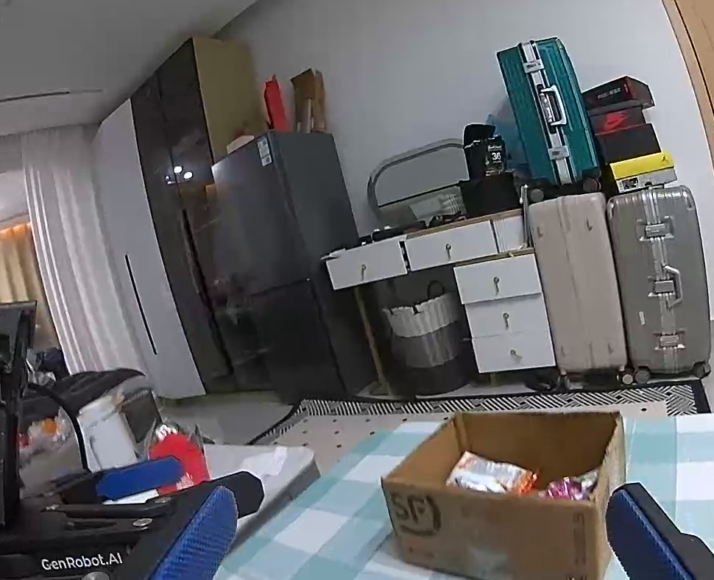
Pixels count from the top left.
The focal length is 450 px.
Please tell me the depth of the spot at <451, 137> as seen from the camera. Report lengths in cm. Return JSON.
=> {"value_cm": 223.4}
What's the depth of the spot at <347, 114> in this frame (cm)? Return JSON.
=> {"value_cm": 252.5}
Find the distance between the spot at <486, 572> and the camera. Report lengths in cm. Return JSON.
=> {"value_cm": 31.9}
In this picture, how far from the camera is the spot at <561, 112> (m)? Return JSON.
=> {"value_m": 1.543}
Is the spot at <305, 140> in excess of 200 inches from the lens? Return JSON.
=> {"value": false}
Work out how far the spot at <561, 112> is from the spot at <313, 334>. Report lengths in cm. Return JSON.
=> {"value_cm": 159.1}
